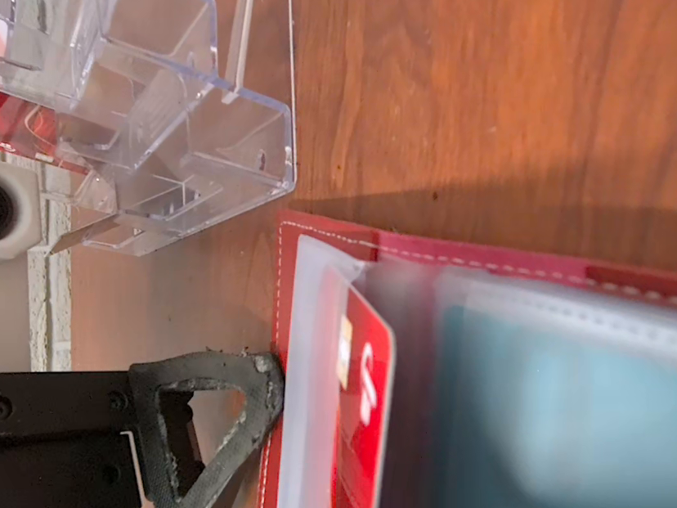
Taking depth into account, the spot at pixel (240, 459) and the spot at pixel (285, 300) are 47 mm apart.
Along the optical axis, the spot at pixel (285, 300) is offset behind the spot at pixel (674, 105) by 85 mm.
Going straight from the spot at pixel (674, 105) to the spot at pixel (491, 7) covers 39 mm.
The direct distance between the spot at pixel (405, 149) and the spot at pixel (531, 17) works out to 36 mm.
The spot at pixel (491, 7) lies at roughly 102 mm from the camera.
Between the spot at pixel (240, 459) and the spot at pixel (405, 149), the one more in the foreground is the spot at pixel (405, 149).
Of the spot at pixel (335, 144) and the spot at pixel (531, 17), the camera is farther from the spot at pixel (335, 144).
